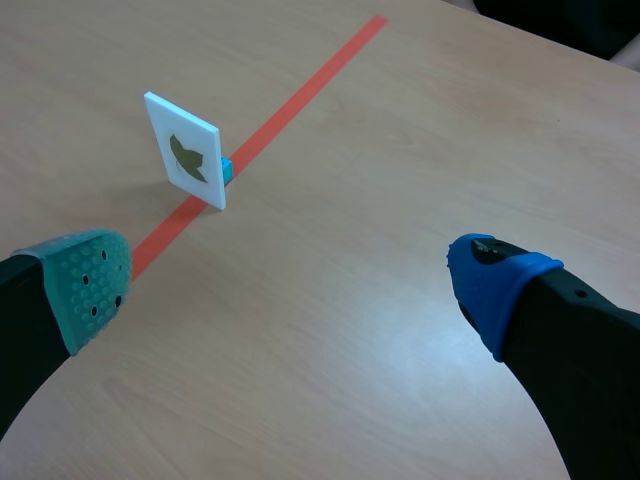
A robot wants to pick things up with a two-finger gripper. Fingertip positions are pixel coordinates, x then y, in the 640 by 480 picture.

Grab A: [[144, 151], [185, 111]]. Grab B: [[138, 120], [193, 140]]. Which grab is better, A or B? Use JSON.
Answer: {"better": "A", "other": "finger_hits_object"}

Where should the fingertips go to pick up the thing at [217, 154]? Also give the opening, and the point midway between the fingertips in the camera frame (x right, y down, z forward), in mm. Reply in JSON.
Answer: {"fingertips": [[145, 119], [232, 167]], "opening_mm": 87, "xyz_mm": [-106, -73, 297]}

